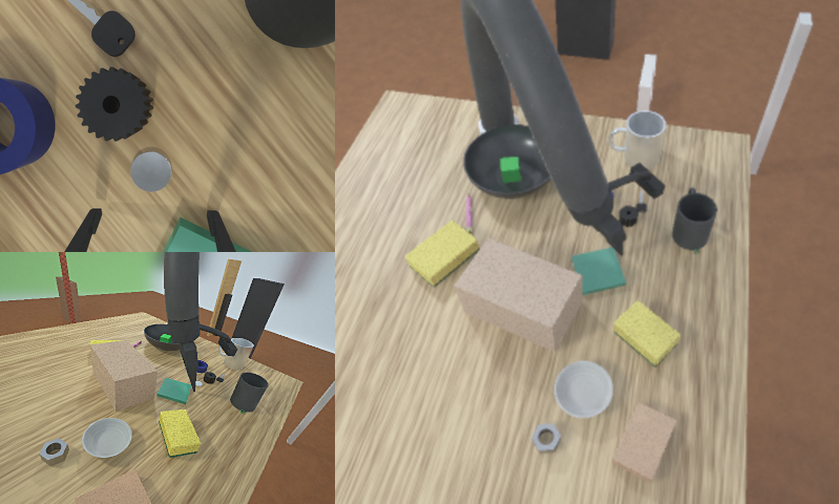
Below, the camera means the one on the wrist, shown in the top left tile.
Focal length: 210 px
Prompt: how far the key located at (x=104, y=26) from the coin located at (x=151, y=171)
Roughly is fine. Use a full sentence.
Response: The key located at (x=104, y=26) and the coin located at (x=151, y=171) sit about 4 inches from each other.

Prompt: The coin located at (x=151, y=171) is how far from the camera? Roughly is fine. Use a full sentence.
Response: Seen from the camera, the coin located at (x=151, y=171) lies at a depth of 5 inches.

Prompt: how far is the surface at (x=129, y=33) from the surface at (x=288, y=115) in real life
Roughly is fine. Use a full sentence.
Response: The distance from the surface at (x=288, y=115) to the surface at (x=129, y=33) is 4 inches.

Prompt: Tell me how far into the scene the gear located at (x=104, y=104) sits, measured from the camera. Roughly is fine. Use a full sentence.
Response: The camera sees the gear located at (x=104, y=104) at a depth of 4 inches.

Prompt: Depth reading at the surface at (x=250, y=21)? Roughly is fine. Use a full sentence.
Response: The camera depth at the surface at (x=250, y=21) is 5 inches.

